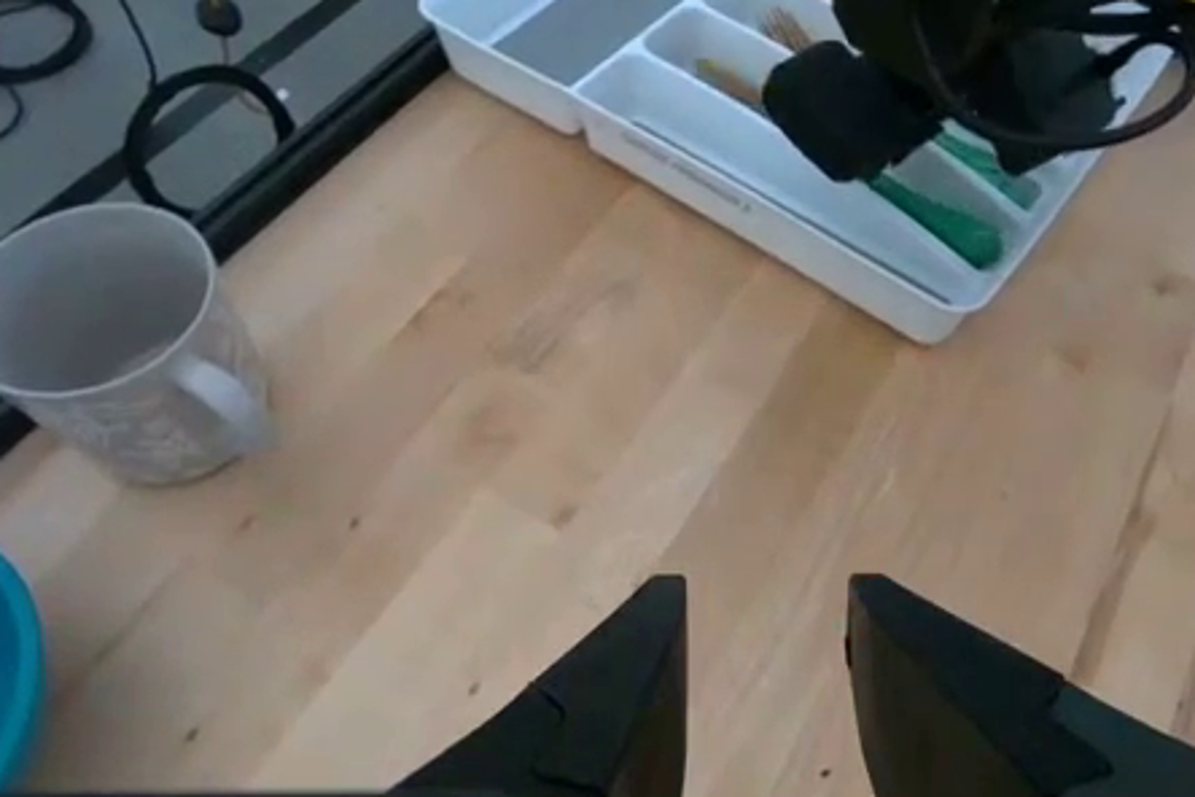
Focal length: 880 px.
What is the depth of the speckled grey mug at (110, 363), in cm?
37.6
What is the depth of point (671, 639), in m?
0.09
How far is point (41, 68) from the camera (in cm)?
176.6
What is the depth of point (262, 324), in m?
0.47
